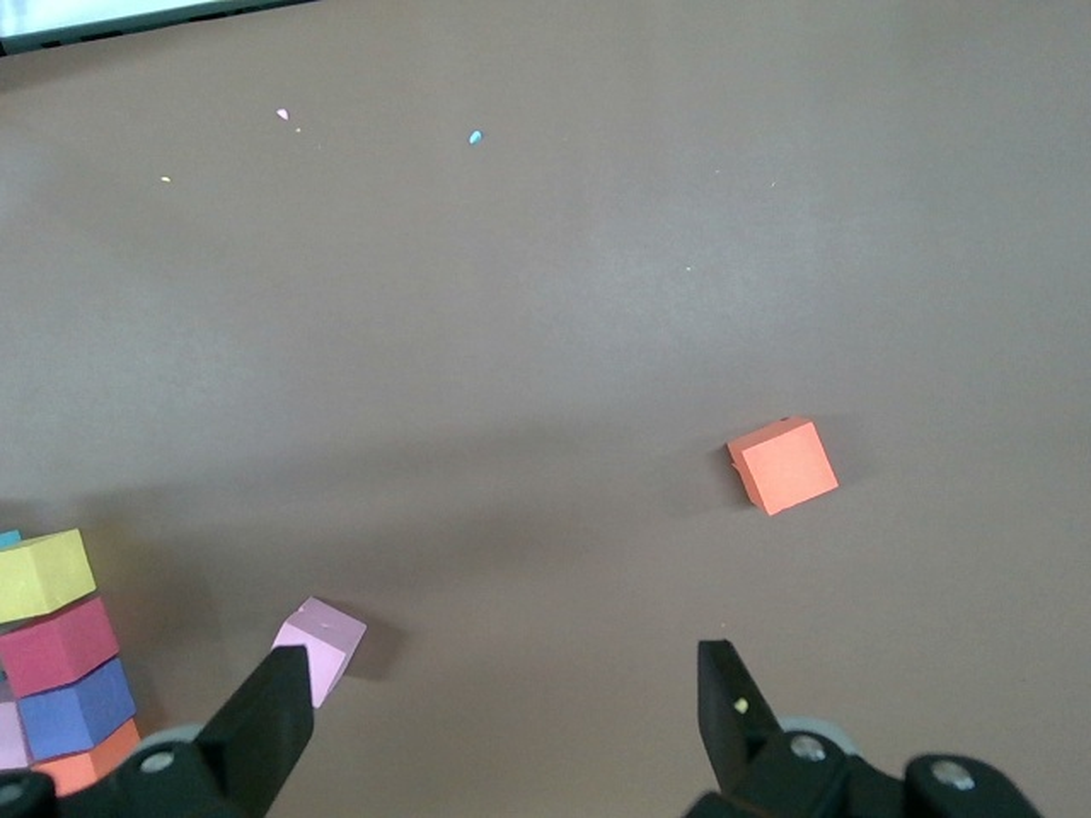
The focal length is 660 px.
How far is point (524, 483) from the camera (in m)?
0.610
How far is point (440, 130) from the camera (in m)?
0.583
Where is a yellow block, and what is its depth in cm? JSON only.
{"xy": [46, 575], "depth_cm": 59.1}
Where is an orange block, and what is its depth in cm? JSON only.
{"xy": [781, 464], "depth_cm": 53.5}
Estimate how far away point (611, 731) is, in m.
0.629
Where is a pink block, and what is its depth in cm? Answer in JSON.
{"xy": [328, 631], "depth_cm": 59.2}
